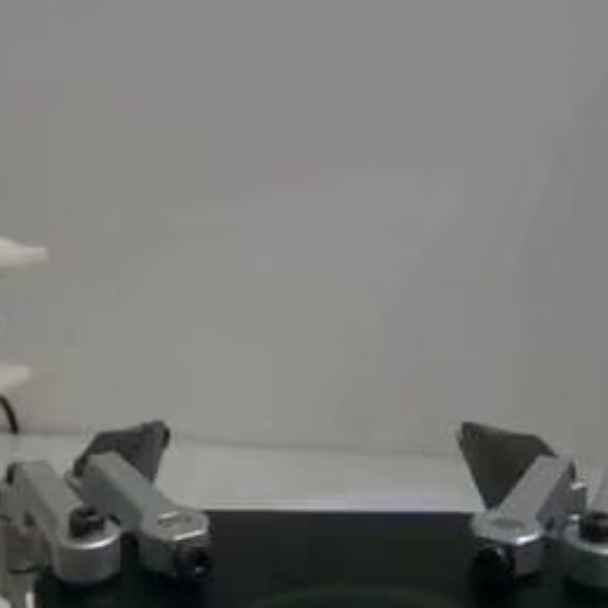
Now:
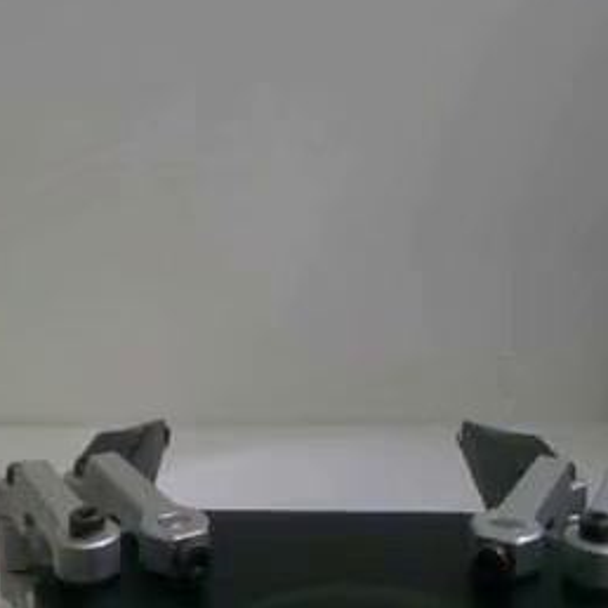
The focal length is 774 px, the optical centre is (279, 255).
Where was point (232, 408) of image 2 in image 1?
[337, 436]
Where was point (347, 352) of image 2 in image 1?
[458, 384]
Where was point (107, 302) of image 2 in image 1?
[215, 324]
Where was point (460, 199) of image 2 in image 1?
[585, 227]
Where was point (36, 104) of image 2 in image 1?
[150, 128]
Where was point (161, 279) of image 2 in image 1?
[268, 303]
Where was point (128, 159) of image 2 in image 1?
[238, 182]
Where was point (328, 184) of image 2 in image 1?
[442, 210]
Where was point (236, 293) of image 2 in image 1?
[344, 319]
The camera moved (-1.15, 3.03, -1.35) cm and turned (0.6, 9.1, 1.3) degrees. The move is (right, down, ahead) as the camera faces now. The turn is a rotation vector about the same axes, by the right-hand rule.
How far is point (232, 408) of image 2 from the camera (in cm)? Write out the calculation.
Same point in image 1: (337, 436)
Lens distortion: small
With the camera's turn undone = (337, 436) rotated by (-0.6, -9.1, -1.3) degrees = (218, 445)
Disparity in y = 445 − 408 = 37 px
Pixels from centre = 445 − 255 = 190 px
Depth = (focal length × move down − pixels from centre × move ahead) / disparity = (774 × 3.03 − 190 × (-1.35)) / 37 = (2345.22 − (-256.5)) / 37 = 2601.72 / 37 = 70.3 cm
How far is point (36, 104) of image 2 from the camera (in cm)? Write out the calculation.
Same point in image 1: (150, 128)
Lens distortion: small
With the camera's turn undone = (150, 128) rotated by (-0.6, -9.1, -1.3) degrees = (17, 136)
Disparity in y = 136 − 104 = 32 px
Pixels from centre = 136 − 255 = -119 px
Depth = (focal length × move down − pixels from centre × move ahead) / disparity = (774 × 3.03 − (-119) × (-1.35)) / 32 = (2345.22 − 160.65) / 32 = 2184.57 / 32 = 68.3 cm
